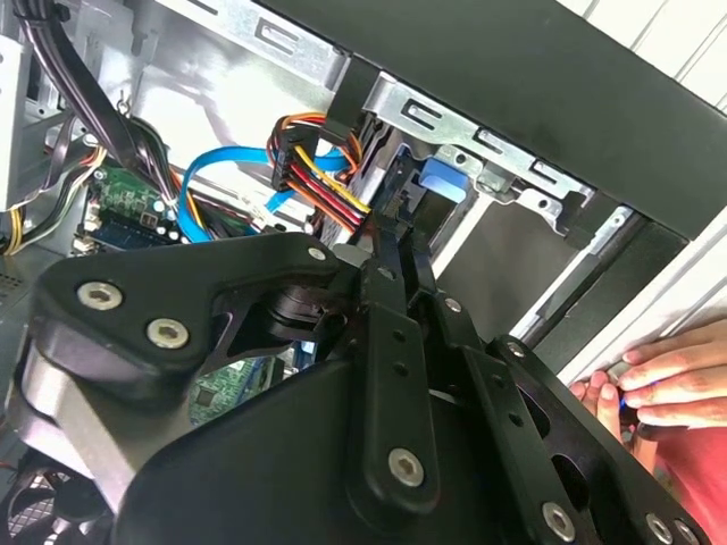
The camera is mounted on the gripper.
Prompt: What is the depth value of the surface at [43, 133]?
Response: Estimated at 22.4 cm.

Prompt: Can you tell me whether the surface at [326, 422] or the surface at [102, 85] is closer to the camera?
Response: It looks like the surface at [326, 422] is nearer.

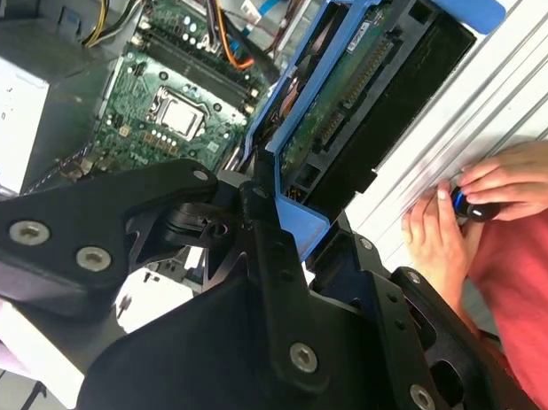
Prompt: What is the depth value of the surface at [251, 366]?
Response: Estimated at 6.9 cm.

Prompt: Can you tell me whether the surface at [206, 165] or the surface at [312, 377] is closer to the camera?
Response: It looks like the surface at [312, 377] is nearer.

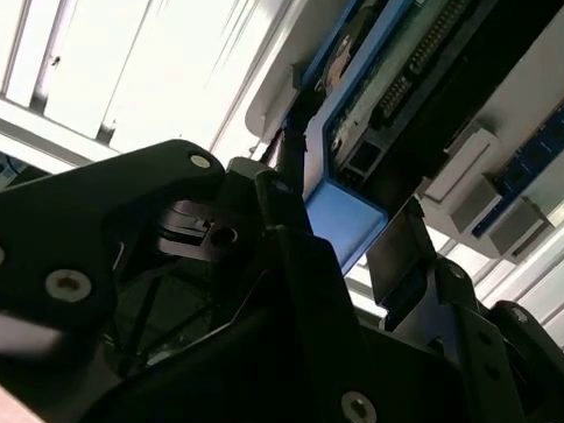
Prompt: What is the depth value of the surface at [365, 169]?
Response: Estimated at 12.3 cm.

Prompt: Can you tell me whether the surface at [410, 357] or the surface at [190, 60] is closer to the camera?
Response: It looks like the surface at [410, 357] is nearer.

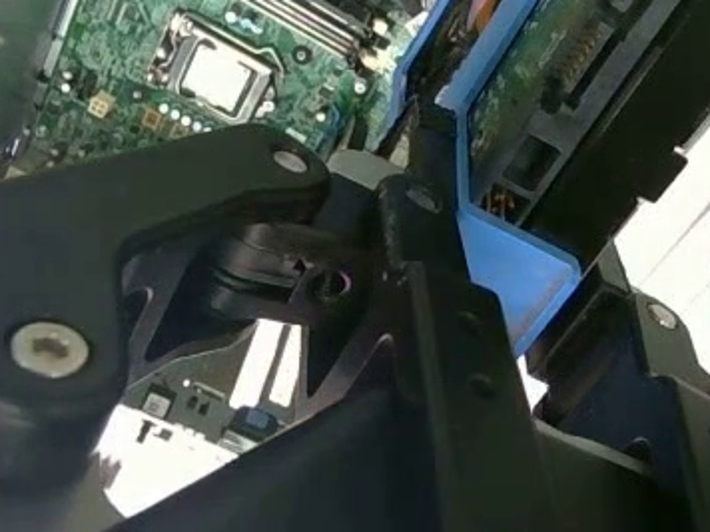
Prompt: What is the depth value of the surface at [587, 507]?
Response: Estimated at 8.6 cm.

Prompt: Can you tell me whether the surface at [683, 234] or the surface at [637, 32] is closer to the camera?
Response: It looks like the surface at [637, 32] is nearer.

